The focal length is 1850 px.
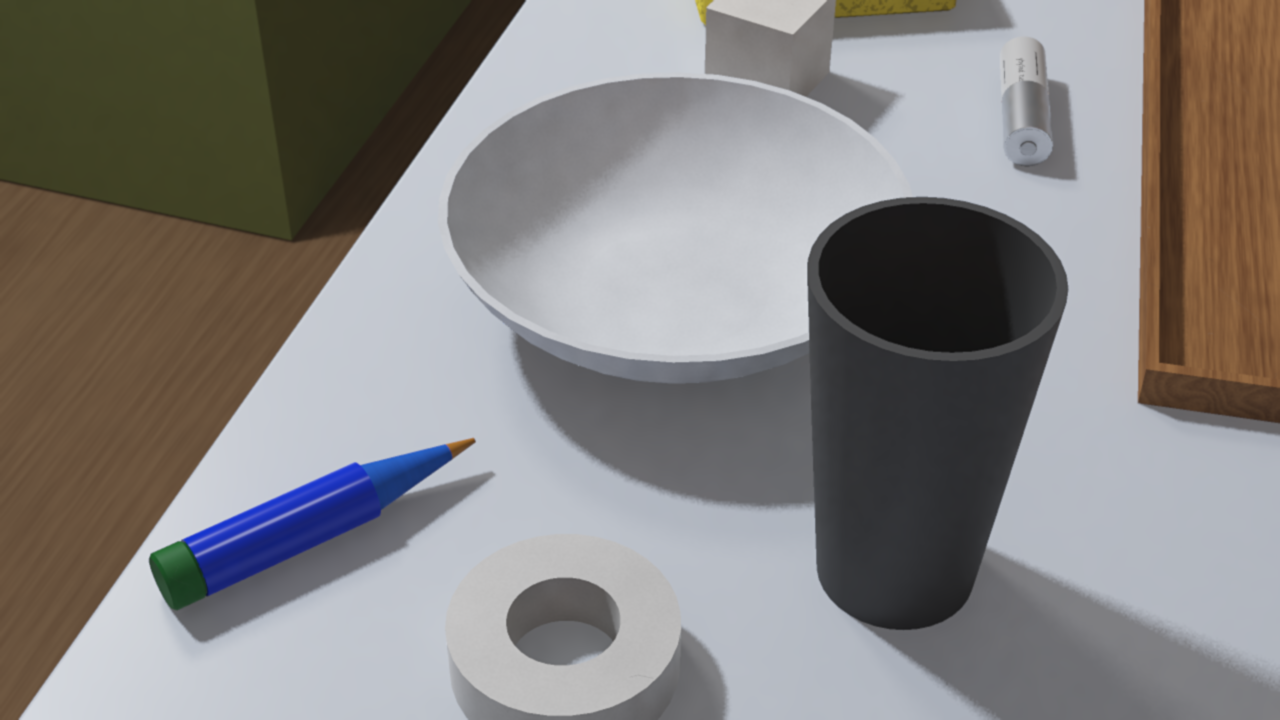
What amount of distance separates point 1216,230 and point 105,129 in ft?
4.757

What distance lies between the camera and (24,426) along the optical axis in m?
1.710

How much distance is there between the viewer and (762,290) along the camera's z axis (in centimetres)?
64.6

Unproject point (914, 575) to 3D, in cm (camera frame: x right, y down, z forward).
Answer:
(7.7, 6.0, 51.7)

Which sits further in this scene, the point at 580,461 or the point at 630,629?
the point at 580,461

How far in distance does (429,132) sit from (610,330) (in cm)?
147.6

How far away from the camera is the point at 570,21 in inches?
30.93

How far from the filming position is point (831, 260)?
49.5 cm

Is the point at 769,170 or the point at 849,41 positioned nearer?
the point at 769,170

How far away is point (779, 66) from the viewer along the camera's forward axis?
0.720m

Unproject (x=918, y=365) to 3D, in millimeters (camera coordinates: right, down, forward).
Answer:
(69, 1, 456)

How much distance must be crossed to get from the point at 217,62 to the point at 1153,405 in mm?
1349

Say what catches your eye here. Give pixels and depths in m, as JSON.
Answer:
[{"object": "battery", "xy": [1025, 102], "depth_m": 0.708}, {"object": "marker", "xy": [289, 524], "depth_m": 0.545}]

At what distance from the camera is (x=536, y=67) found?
0.759 metres

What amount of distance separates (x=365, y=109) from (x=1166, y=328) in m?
1.499

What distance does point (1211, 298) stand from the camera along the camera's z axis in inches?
25.38

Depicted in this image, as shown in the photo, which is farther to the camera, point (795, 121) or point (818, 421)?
point (795, 121)

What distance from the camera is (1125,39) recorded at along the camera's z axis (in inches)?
30.57
